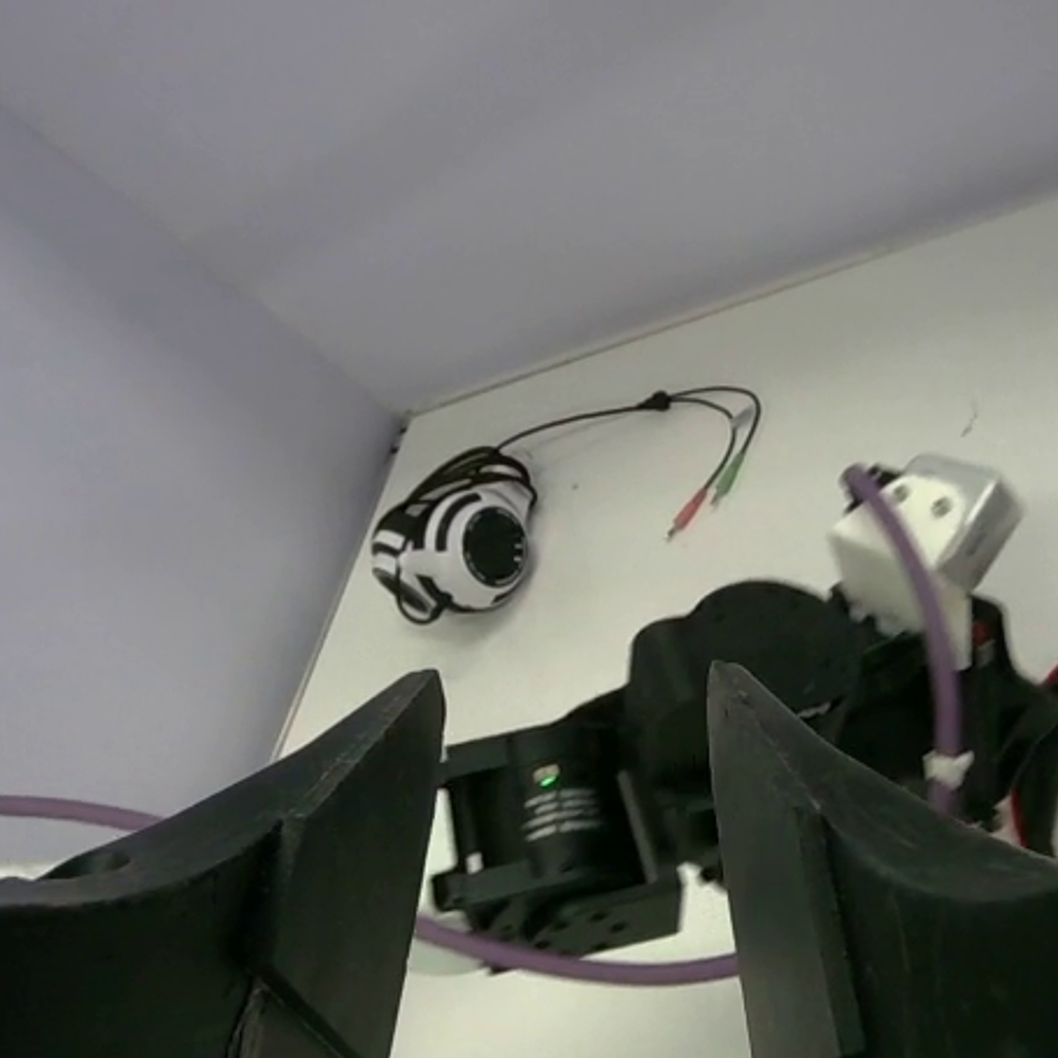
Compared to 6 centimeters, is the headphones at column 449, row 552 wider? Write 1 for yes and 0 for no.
1

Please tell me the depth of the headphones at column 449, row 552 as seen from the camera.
About 72.0 centimeters

